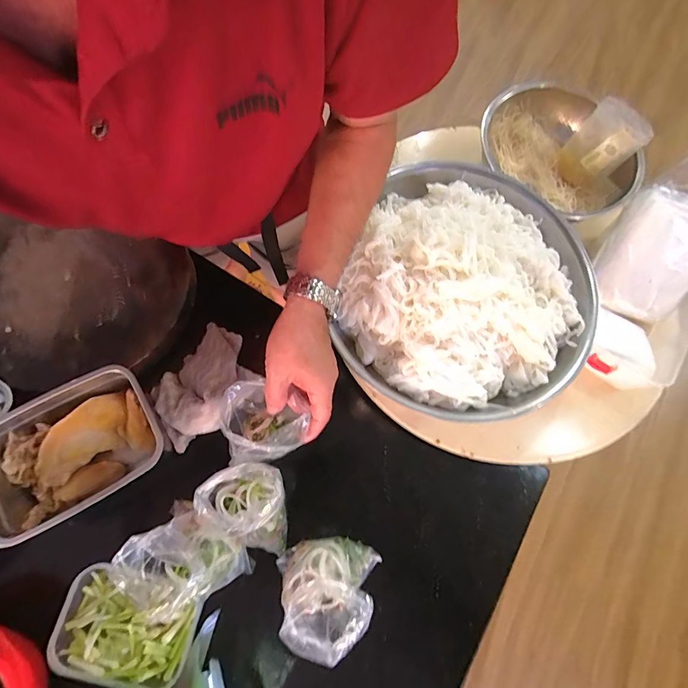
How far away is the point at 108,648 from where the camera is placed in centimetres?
44.3

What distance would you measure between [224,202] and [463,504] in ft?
1.633

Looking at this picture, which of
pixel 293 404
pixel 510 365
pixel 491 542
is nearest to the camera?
pixel 293 404

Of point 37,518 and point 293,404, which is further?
point 37,518

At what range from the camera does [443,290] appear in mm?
440

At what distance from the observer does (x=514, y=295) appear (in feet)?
1.516

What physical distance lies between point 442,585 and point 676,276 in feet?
1.721

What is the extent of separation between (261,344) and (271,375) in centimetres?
22.0

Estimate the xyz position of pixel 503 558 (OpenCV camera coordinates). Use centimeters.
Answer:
(21.9, 29.5, 53.0)

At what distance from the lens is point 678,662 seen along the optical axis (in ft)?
3.360

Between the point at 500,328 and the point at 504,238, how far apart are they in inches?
4.82

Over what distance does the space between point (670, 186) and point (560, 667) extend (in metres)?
1.219

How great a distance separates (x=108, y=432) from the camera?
0.521 m

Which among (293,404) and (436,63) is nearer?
(436,63)

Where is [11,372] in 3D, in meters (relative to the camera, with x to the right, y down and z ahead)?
(-0.451, 0.039, 0.524)

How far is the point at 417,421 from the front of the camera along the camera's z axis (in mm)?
549

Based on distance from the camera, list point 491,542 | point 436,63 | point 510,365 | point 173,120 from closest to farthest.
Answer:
point 173,120 < point 436,63 < point 510,365 < point 491,542

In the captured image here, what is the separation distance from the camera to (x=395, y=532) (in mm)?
544

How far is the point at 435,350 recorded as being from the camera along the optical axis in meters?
0.448

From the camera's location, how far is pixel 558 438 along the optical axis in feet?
1.795

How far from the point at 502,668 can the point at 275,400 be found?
44.47 inches

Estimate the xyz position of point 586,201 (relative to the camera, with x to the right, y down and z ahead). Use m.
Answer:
(0.373, -0.219, 0.595)

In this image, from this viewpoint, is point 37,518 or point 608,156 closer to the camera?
point 37,518
